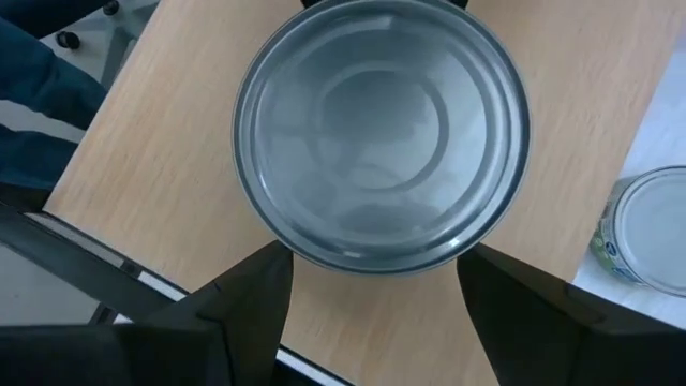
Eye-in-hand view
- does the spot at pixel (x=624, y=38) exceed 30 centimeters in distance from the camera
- no
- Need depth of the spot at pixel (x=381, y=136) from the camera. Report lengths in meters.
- about 0.098 meters
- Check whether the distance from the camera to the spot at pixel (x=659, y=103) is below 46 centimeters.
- yes
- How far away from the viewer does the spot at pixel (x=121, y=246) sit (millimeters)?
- about 133 millimeters
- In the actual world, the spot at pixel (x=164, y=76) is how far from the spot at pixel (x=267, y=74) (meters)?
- about 0.068 meters
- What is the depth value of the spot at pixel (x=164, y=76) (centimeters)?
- about 14.2 centimeters
